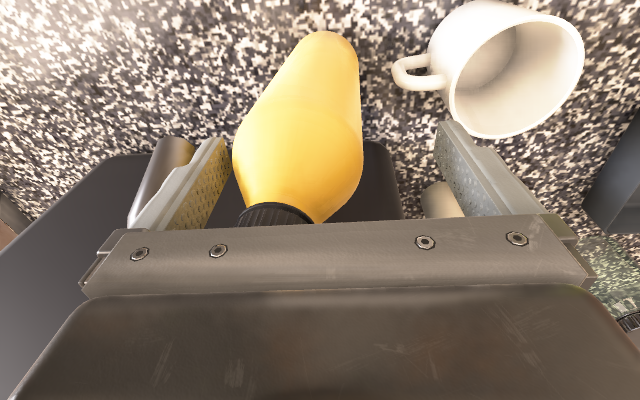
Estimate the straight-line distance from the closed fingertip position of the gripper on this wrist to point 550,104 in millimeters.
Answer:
185

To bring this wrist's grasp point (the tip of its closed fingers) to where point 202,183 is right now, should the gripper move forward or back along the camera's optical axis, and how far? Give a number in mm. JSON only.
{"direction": "back", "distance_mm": 29}

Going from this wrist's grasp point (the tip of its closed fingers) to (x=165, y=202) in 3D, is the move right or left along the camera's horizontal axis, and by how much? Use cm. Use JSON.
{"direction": "left", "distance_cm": 6.4}

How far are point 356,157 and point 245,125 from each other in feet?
0.175

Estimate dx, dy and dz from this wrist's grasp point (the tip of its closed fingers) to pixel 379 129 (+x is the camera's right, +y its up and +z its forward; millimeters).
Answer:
(63, 52, 182)

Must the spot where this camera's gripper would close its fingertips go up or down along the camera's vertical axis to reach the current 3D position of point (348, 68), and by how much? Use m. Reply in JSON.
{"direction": "up", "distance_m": 0.064}

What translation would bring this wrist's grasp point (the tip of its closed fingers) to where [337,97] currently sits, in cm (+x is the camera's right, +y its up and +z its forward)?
(0.4, 2.3, -0.8)

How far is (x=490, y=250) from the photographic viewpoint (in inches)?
2.65

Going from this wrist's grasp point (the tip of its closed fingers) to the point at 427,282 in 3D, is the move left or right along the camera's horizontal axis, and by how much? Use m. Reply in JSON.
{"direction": "right", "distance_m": 0.018}

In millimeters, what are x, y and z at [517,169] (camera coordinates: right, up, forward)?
(242, 37, 367)

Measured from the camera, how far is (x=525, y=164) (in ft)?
1.188

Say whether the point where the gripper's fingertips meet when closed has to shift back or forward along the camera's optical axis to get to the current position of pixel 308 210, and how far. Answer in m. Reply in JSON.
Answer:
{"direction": "back", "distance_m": 0.046}

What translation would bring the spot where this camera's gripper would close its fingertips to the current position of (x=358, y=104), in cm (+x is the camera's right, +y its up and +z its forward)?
(1.9, 3.0, 2.4)

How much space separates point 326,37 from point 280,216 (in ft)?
0.686

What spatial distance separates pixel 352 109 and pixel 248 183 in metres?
0.072

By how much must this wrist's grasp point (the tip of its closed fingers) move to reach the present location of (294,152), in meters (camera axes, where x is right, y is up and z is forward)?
(-0.015, -0.010, -0.040)

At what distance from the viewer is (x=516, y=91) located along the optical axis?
26.2 cm

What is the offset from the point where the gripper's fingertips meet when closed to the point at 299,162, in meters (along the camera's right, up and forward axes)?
(-0.013, -0.014, -0.041)

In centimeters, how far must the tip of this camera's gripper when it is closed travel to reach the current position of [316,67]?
5.3

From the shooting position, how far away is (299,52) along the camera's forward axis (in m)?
0.217
